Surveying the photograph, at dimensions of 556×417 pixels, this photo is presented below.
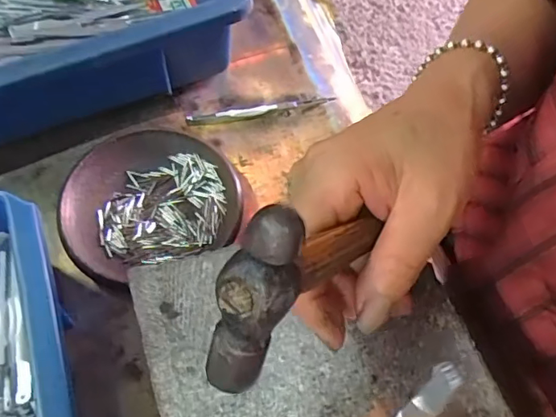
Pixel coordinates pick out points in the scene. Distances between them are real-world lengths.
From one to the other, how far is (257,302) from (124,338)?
0.602ft

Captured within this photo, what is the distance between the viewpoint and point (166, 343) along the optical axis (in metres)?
0.25

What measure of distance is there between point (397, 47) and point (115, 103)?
906mm

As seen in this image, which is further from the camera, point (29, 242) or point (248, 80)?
point (248, 80)

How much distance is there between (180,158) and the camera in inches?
14.00

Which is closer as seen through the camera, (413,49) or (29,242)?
(29,242)

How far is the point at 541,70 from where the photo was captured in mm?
317

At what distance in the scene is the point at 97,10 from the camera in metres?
0.41

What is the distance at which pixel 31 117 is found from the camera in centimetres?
34.9

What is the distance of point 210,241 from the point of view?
330 millimetres

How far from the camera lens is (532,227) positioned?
9.40 inches

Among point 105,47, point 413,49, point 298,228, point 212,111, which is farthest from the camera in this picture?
point 413,49

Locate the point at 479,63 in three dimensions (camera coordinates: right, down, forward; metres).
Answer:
(0.097, -0.070, 0.254)

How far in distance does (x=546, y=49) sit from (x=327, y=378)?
0.762ft

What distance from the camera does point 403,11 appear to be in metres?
1.21

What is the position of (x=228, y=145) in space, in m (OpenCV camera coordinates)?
(-0.036, -0.045, 0.374)

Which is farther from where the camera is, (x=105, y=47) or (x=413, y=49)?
(x=413, y=49)

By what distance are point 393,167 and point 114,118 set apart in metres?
0.25

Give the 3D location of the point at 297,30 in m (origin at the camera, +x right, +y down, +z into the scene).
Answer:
(0.016, -0.145, 0.425)

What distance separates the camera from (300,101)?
390mm

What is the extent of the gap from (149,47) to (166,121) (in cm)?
6.7

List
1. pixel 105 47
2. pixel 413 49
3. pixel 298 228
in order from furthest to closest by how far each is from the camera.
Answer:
pixel 413 49, pixel 105 47, pixel 298 228

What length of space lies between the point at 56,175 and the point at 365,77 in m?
0.87
